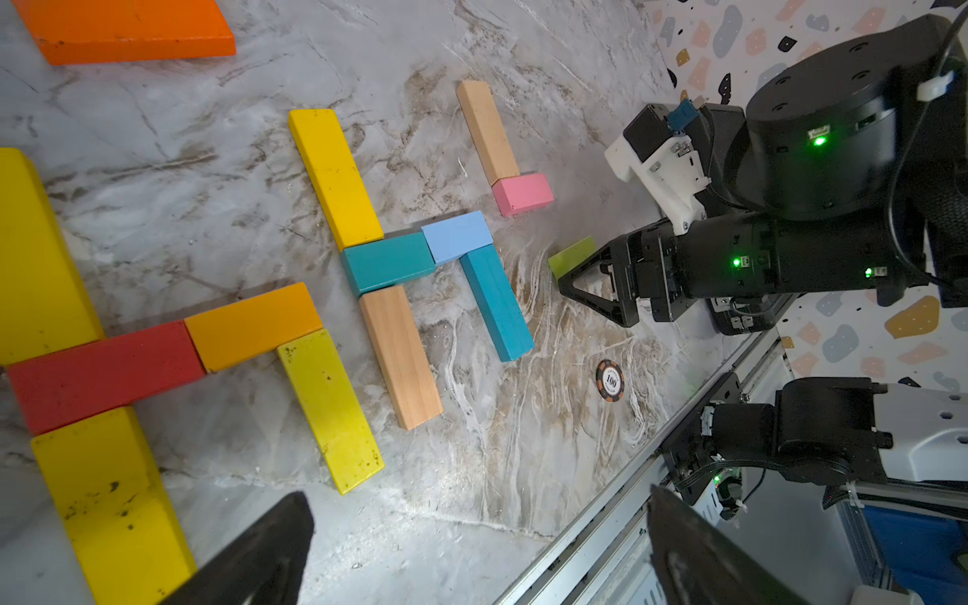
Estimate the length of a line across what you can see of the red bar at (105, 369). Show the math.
Actual size ≈ 3.0 cm
Edge pixels: (96, 341), (118, 406)
Apparent size = sqrt((118 - 96)^2 + (406 - 341)^2) = 69 px
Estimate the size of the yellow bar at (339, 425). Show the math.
Actual size ≈ 8.8 cm
Edge pixels: (301, 337), (364, 481)
Apparent size = sqrt((364 - 301)^2 + (481 - 337)^2) = 157 px
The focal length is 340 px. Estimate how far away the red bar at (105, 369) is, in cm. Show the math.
Depth = focal length * actual size / apparent size = 340 * 3.0 / 69 = 14.8 cm
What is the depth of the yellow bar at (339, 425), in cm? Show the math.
Depth = focal length * actual size / apparent size = 340 * 8.8 / 157 = 19.1 cm
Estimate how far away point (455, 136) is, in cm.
30.7
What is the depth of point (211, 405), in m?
0.184
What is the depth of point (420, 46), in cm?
30.6
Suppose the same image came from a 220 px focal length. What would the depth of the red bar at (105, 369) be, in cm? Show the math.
Depth = focal length * actual size / apparent size = 220 * 3.0 / 69 = 9.6 cm
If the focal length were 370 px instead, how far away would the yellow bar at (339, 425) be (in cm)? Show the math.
Depth = focal length * actual size / apparent size = 370 * 8.8 / 157 = 20.7 cm
